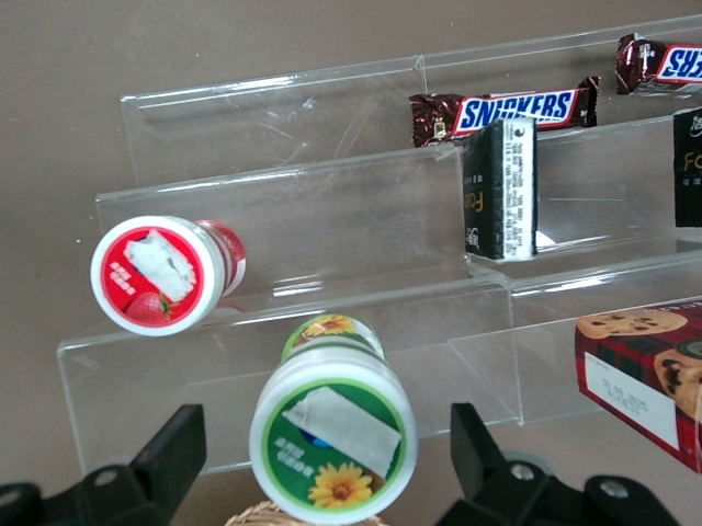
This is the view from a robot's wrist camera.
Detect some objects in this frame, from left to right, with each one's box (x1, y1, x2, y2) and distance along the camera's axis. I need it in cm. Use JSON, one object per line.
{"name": "red white bottle", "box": [90, 216, 246, 336], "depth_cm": 18.5}
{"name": "green white bottle", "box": [249, 313, 418, 525], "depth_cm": 13.3}
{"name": "Snickers bar", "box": [409, 77, 599, 147], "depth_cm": 31.5}
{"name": "red cookie box", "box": [575, 298, 702, 473], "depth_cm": 16.7}
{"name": "Snickers bar", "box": [616, 34, 702, 94], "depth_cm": 31.5}

